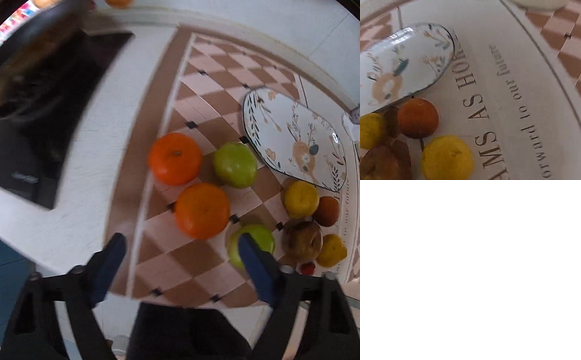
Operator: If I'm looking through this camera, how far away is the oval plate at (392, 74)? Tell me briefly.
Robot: Roughly 31.6 cm.
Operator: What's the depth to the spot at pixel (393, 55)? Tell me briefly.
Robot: About 33.9 cm.
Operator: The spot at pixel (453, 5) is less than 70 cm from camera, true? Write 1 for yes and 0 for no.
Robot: 1
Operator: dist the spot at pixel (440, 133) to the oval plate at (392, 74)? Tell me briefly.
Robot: About 14.7 cm, straight-line.
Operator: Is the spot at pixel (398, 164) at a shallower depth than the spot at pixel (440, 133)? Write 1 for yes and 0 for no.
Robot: 1
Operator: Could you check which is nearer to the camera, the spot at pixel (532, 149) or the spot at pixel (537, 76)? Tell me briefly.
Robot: That's the spot at pixel (532, 149).
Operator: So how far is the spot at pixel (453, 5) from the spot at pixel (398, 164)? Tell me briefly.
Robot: I'd say 34.8 cm.
